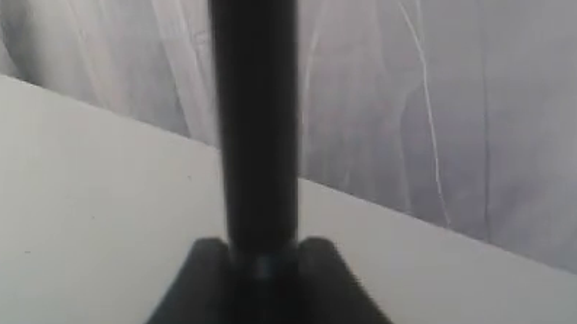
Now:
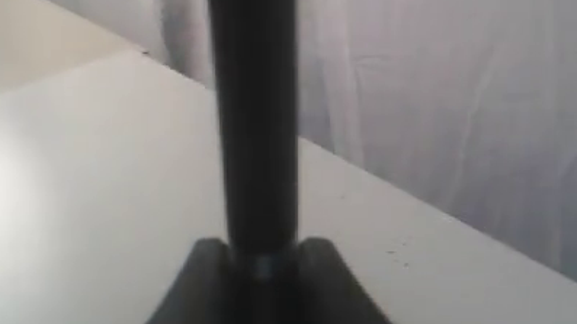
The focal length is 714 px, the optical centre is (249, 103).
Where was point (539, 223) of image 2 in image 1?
[388, 171]
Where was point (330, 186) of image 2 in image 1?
[178, 167]
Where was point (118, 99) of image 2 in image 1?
out of view
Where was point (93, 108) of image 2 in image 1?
out of view
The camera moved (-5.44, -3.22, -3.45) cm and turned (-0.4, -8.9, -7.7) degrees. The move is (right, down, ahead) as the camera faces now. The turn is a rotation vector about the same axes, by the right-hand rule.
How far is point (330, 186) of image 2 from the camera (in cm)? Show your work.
In image 1: (178, 167)
Lens distortion: small
Corrected for the turn = (178, 167) rotated by (0.4, 8.9, 7.7) degrees = (281, 159)
Disparity in x = 281 - 330 = -49 px
Pixels from centre = 281 - 249 = 32 px
Depth = (focal length × move right - pixels from centre × move ahead) / disparity = (714 × (-5.44) - 32 × (-3.45)) / (-49) = (-3884.16 - (-110.4)) / (-49) = -3773.76 / (-49) = 77.0 cm
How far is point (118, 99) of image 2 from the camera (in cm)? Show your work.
In image 1: out of view, so can't triangulate
Depth ≈ 106.4 cm
